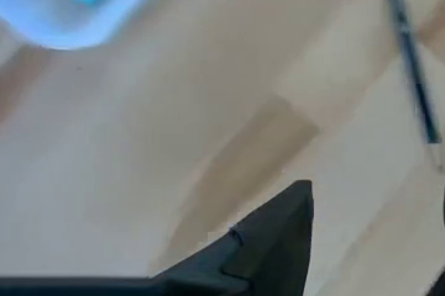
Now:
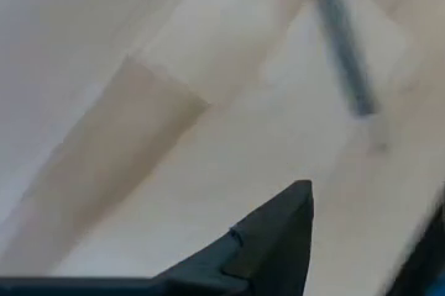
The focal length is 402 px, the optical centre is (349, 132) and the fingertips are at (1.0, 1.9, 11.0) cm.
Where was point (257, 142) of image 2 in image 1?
[350, 161]
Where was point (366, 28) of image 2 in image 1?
[434, 80]
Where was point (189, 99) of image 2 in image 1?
[308, 124]
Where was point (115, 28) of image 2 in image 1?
[266, 73]
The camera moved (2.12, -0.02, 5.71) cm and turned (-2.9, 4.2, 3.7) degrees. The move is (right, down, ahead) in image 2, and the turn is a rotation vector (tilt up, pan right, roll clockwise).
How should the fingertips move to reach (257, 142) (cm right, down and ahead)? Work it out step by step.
Match in image 1: (350, 161)
Lens distortion: small
Without the rotation = (350, 161) rotated by (2.9, -4.2, -3.7) degrees = (322, 141)
Parallax in x = 322 - 257 = 65 px
Pixels from centre = 322 - 349 = -27 px
Depth = (focal length * move right - pixels from centre * move ahead) / parallax = (402 * 2.12 - (-27) * 5.71) / 65 = (852.24 - (-154.17)) / 65 = 1006.41 / 65 = 15.5 cm
Right of the camera = (x - centre x) * depth / focal length = (257 - 349) * 15.5 / 402 = -3.5 cm
Down from the camera = (y - centre y) * depth / focal length = (142 - 132) * 15.5 / 402 = 0.4 cm
Offset = (right, down, depth) - fingertips = (-3.5, 0.4, 15.5) - (1.0, 1.9, 11.0) = (-4.5, -1.5, 4.5) cm
Would closing now pinch that exact spot? no
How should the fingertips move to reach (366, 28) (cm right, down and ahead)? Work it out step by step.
Match in image 1: (434, 80)
Lens distortion: small
Without the rotation = (434, 80) rotated by (2.9, -4.2, -3.7) degrees = (400, 56)
Parallax in x = 400 - 366 = 34 px
Pixels from centre = 400 - 349 = 51 px
Depth = (focal length * move right - pixels from centre * move ahead) / parallax = (402 * 2.12 - 51 * 5.71) / 34 = (852.24 - 291.21) / 34 = 561.03 / 34 = 16.5 cm
Right of the camera = (x - centre x) * depth / focal length = (366 - 349) * 16.5 / 402 = 0.7 cm
Down from the camera = (y - centre y) * depth / focal length = (28 - 132) * 16.5 / 402 = -4.3 cm
Offset = (right, down, depth) - fingertips = (0.7, -4.3, 16.5) - (1.0, 1.9, 11.0) = (-0.3, -6.2, 5.5) cm
Would closing now pinch that exact spot? no
